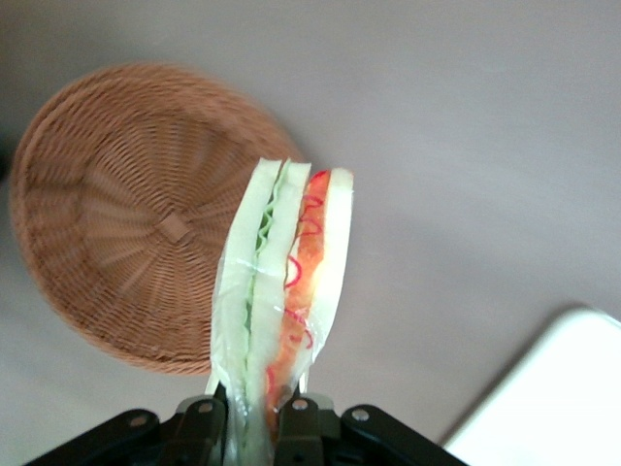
d(the basket near (137, 233), the sandwich near (284, 281)) - 0.29 metres
estimated depth of the sandwich near (284, 281) - 0.14 metres
the basket near (137, 233) z-depth - 0.38 metres
distance the point at (502, 76) to the point at (558, 285) - 0.21 metres
the point at (32, 33) distance to camera - 0.35 metres
the point at (32, 33) ↔ the point at (467, 317) distance - 0.50 metres
the point at (301, 114) → the point at (381, 175) length - 0.09 metres
camera range to the point at (467, 317) - 0.38 metres
